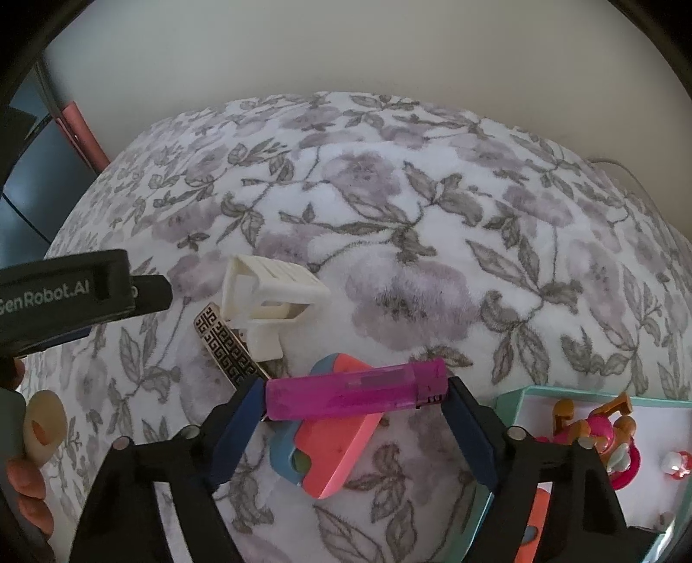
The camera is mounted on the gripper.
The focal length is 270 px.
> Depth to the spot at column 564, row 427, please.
about 0.092 metres
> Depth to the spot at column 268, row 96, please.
about 0.331 metres
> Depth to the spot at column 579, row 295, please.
about 0.139 metres
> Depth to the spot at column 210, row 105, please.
about 0.380 metres
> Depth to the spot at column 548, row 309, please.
about 0.131 metres
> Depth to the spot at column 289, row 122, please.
about 0.269 metres
